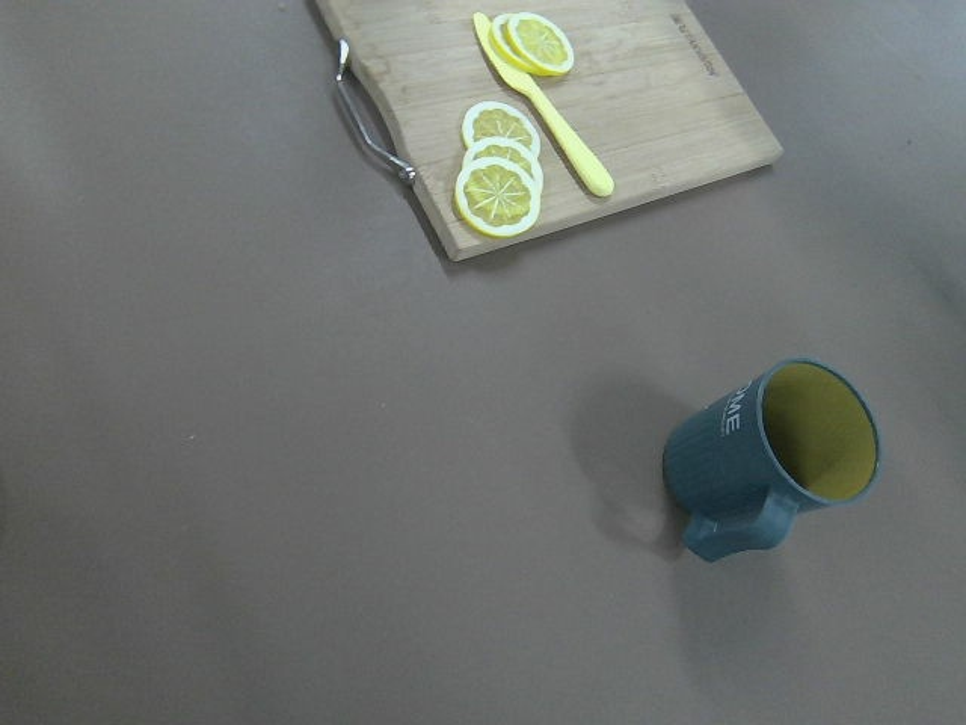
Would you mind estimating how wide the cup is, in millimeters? About 73 mm.
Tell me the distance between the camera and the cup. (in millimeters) About 445 mm.
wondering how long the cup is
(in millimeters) About 119 mm.
